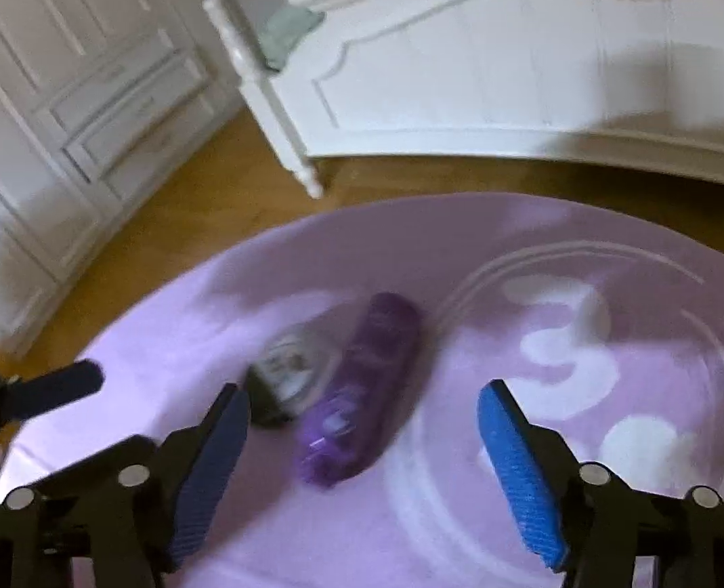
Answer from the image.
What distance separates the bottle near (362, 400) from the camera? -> Approx. 16 cm
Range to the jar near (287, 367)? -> Approx. 19 cm
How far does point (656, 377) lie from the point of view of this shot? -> Approx. 13 cm
